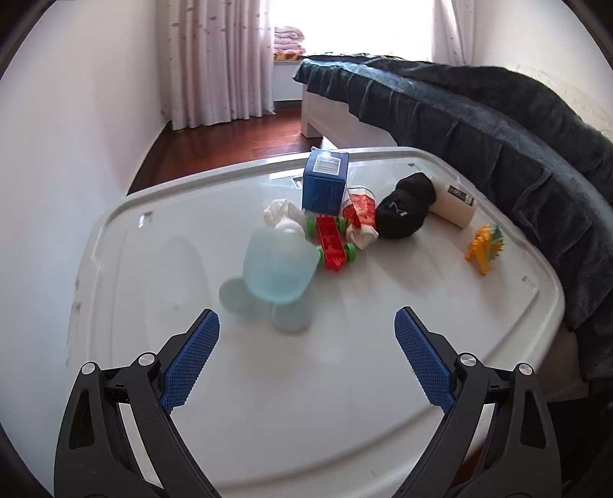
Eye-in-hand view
> How far does the camera sit from the spot at pixel (177, 370)? Roughly is fine. Use a full sentence.
The camera depth at the spot at pixel (177, 370) is 64 millimetres.
> Checking: how far is the pale blue cup at (277, 264) from my camera right now? Roughly is fine. Use a full sentence.
The pale blue cup at (277, 264) sits 176 millimetres from the camera.
> What is the Euclidean distance between the white table at (345, 383) and the pale blue cup at (277, 264)? Roughly is fine. Use a full sentence.
Measured point to point, the white table at (345, 383) and the pale blue cup at (277, 264) are 104 millimetres apart.
